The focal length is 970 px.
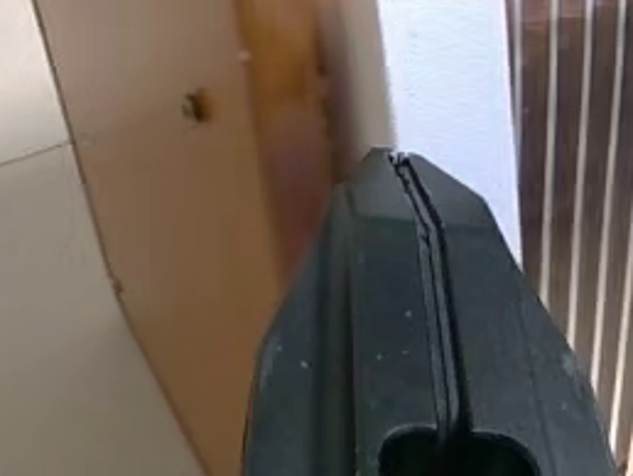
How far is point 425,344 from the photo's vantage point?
0.242 feet

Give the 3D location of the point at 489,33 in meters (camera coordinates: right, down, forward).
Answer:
(0.019, -0.023, 0.105)

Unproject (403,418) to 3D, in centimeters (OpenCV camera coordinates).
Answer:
(0.6, 1.2, 6.8)

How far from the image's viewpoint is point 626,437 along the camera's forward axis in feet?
0.60

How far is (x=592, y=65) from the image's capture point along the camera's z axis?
0.13m

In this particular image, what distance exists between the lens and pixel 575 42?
0.13 m

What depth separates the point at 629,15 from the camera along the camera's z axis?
0.13m

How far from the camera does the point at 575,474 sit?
0.07 meters

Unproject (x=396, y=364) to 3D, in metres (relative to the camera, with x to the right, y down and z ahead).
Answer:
(0.006, 0.009, 0.072)

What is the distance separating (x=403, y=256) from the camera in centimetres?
8.2

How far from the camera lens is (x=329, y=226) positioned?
89mm

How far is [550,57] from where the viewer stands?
128 millimetres
